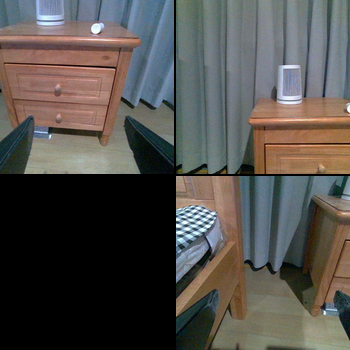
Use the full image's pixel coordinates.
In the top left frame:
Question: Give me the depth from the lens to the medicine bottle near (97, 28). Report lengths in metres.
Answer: Around 0.438 m

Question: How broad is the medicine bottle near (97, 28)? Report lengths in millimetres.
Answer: Around 30 mm

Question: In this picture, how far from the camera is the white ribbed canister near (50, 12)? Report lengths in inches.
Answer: Around 23.6 in

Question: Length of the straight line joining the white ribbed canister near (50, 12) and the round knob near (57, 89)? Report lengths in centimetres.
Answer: Around 33.3 cm

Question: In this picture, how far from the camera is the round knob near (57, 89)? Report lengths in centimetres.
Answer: Around 52.1 cm

